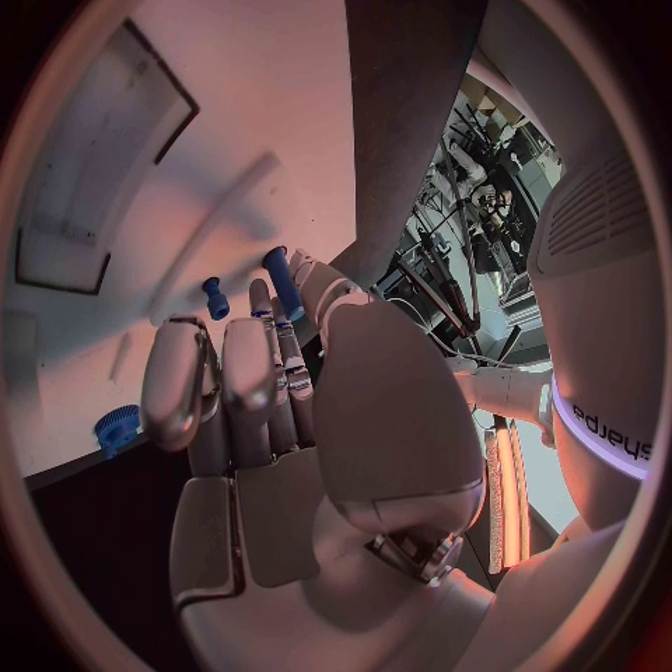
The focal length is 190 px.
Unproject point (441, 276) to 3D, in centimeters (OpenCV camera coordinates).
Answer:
(41.9, -18.0, 62.9)

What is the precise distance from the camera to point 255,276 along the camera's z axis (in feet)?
0.46

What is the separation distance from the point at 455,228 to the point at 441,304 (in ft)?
8.59

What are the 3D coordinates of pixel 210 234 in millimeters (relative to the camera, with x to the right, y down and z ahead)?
(-63, -43, 82)

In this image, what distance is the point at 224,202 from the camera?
7.4 cm

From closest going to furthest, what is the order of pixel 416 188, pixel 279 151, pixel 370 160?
pixel 279 151 → pixel 370 160 → pixel 416 188

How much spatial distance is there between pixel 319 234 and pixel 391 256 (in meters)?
0.35

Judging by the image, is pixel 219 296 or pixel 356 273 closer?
pixel 219 296

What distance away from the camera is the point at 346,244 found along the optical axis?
0.23m

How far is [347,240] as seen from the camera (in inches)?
8.58

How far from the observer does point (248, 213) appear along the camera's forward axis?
9.0 centimetres

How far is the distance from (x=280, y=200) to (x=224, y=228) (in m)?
0.04

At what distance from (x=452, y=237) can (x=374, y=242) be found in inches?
116.01

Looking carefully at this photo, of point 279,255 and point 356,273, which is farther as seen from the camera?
point 356,273

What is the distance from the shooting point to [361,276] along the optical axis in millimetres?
427

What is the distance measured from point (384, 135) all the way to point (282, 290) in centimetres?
12.2

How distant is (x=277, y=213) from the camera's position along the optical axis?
107mm

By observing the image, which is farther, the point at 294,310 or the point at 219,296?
the point at 294,310

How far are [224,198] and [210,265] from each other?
0.122 feet

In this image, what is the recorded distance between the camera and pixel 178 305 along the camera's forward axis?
98 mm

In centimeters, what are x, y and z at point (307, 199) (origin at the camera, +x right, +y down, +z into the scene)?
(-1.6, -7.5, 11.5)

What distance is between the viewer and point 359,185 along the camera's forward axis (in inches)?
5.64

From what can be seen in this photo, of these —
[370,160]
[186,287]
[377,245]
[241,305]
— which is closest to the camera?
[186,287]
